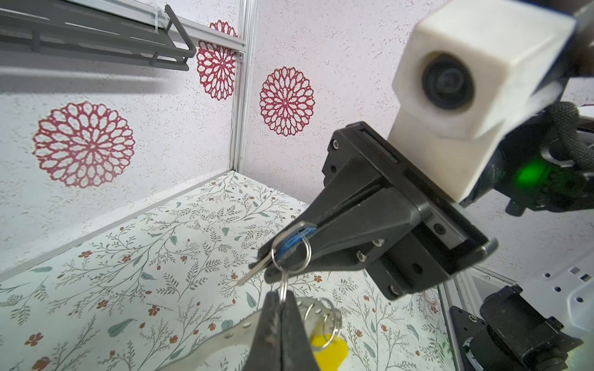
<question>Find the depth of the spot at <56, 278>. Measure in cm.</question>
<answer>36.0 cm</answer>
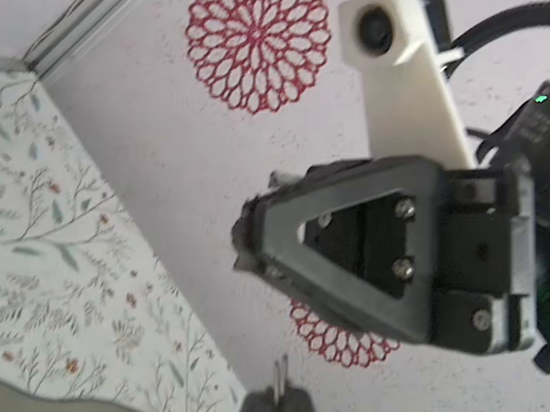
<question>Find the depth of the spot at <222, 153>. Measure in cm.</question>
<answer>73.2 cm</answer>
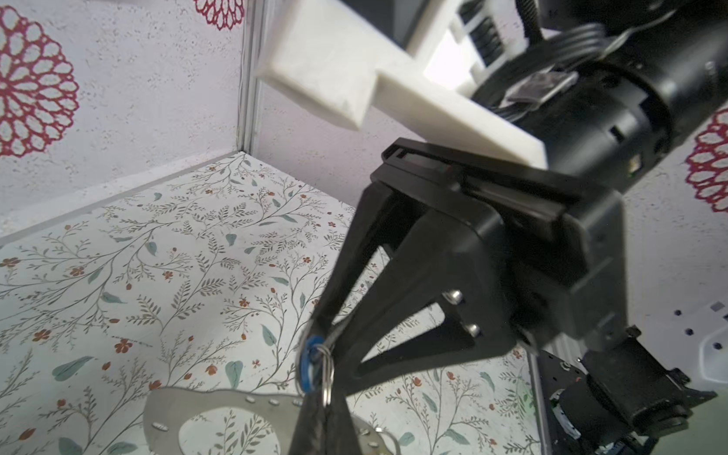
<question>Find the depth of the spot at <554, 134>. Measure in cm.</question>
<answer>12.3 cm</answer>
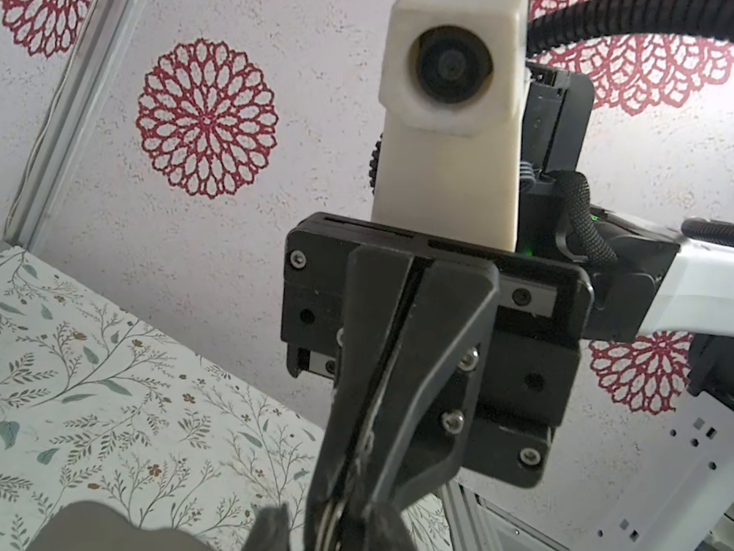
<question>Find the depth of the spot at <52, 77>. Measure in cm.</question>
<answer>61.9 cm</answer>
